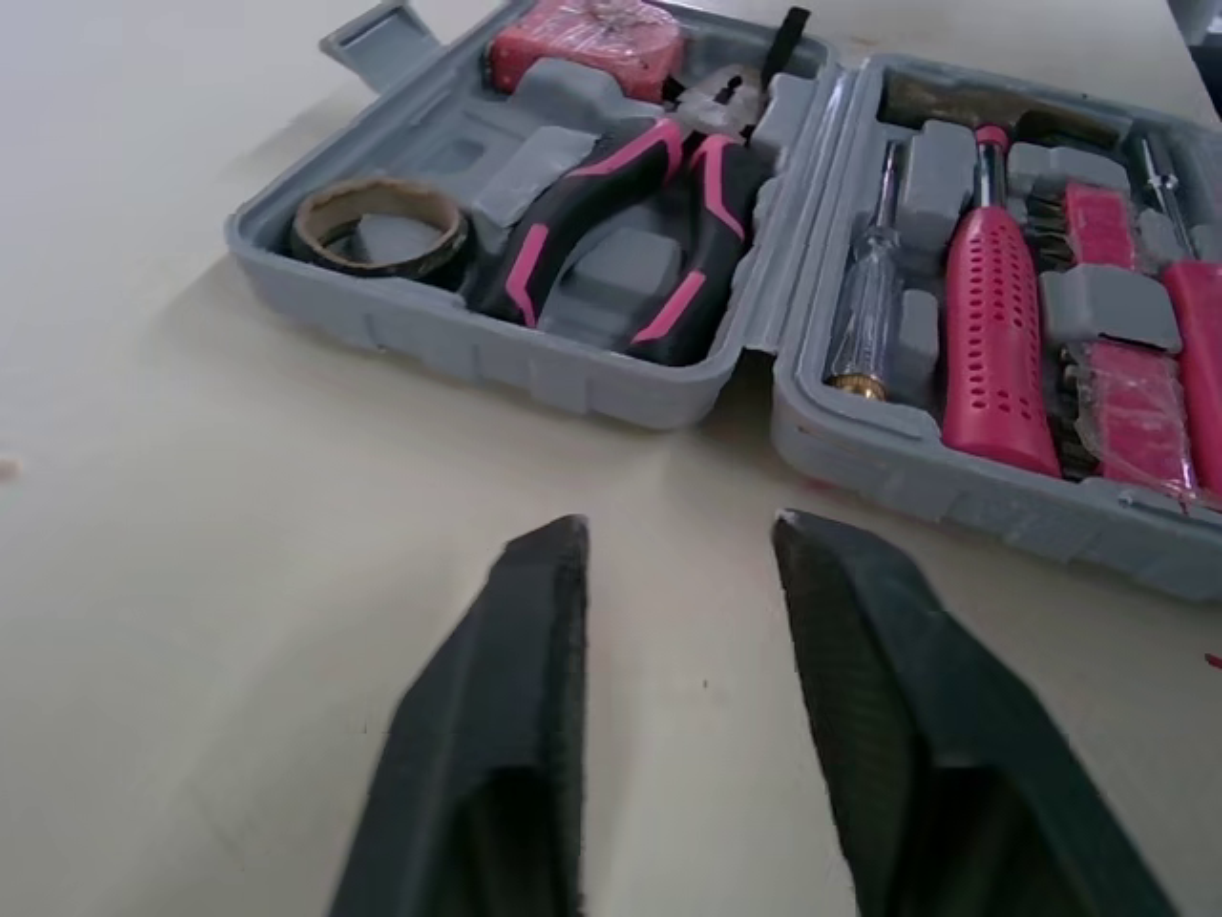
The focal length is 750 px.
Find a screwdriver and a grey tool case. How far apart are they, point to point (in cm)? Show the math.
Screwdriver: pixel (995, 419), depth ≈ 14.9 cm
Grey tool case: pixel (440, 128), depth ≈ 21.7 cm
Difference in the image plane ≈ 15.6 cm
Depth difference = 21.7 − 14.9 = 6.8 cm
Distance = √(difference in the image plane² + depth difference²) = √(15.6² + 6.8²) = 17.0 cm
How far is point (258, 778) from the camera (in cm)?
10.9
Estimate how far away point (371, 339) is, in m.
0.163
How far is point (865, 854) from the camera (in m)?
0.070
